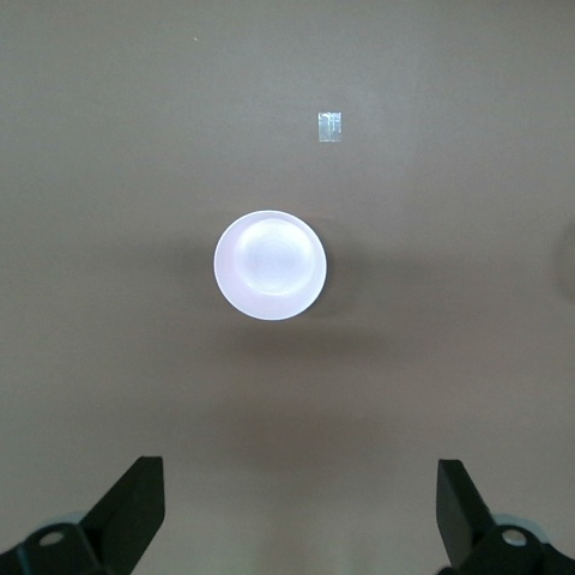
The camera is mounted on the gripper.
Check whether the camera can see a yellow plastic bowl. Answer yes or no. No.
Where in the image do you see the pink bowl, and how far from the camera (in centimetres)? (270, 265), 53.7 cm
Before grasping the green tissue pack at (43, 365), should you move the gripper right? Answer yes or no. Not found.
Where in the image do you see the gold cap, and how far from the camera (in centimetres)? Not in this picture.
